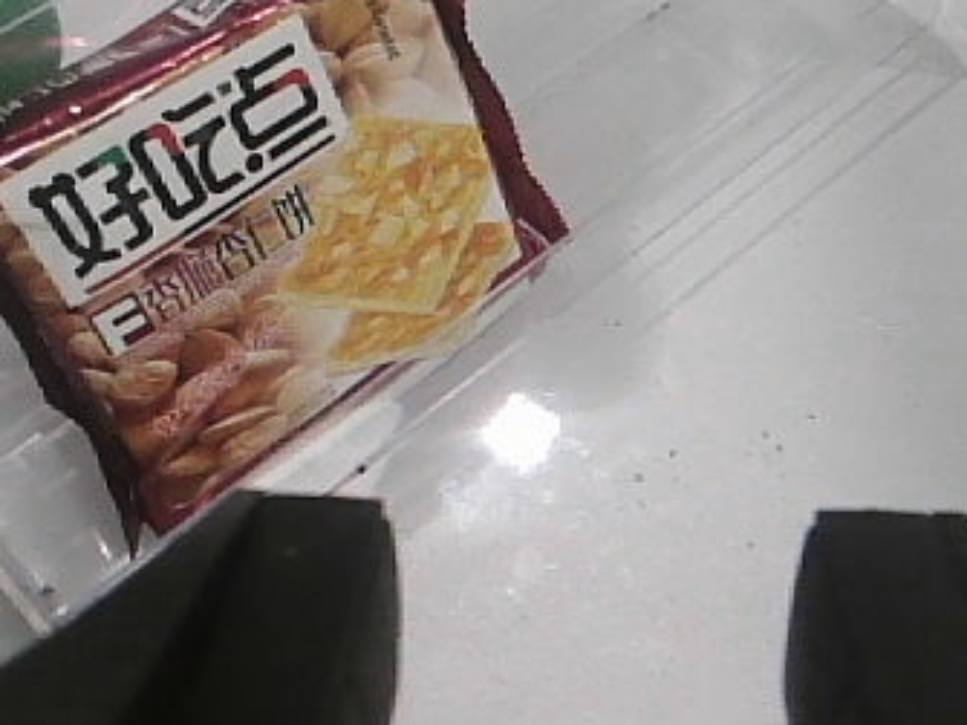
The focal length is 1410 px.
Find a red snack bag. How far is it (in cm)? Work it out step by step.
Location: (264, 206)
Edges: (25, 352), (490, 77)
Apparent size = √((490 - 25)² + (352 - 77)²) = 540 px
Real size ≈ 13.8 cm
Distance from the camera = focal length × real size / apparent size = 1410 × 13.8 / 540 = 36.0 cm
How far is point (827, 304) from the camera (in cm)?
43.1
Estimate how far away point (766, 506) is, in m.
0.39
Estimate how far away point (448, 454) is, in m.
0.40
